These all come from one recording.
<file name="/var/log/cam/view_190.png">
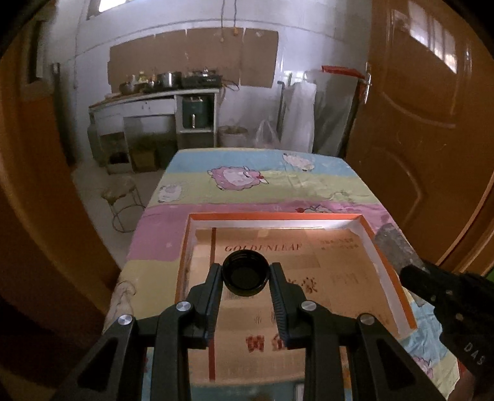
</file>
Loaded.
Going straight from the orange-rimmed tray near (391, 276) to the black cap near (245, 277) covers 24.8 centimeters.
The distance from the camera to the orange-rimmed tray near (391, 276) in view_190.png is 22.0 centimeters.
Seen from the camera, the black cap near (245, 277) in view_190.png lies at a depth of 11.9 centimeters.
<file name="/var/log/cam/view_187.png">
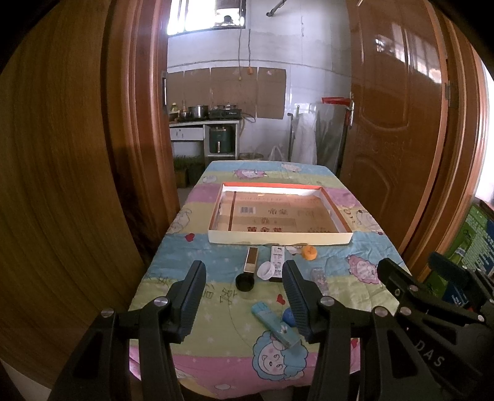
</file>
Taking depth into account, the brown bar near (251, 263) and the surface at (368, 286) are 22.3 centimeters apart.
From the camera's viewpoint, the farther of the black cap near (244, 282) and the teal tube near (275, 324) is the black cap.
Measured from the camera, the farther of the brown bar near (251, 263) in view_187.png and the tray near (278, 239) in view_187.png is the tray.
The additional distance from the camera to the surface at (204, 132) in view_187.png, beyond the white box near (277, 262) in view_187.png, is 140.2 centimeters.
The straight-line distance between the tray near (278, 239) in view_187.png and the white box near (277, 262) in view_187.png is 5.4 centimeters.
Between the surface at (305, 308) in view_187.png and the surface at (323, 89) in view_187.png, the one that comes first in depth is the surface at (305, 308) in view_187.png.
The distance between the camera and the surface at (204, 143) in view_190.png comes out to 166.0 centimeters.
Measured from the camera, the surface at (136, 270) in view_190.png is 22.8 centimeters away.
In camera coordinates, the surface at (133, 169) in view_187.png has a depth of 29.3 centimeters.
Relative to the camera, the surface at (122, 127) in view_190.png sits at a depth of 141.0 centimeters.
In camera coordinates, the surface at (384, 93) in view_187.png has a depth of 59.4 centimeters.
